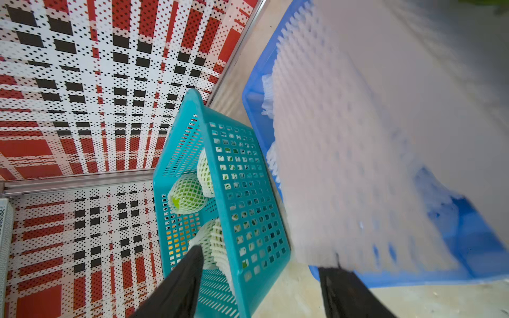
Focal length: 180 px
(1) tool tip to the blue basket at pixel x=244, y=207, distance please
Give it in cm.
Solution: 10.7 cm
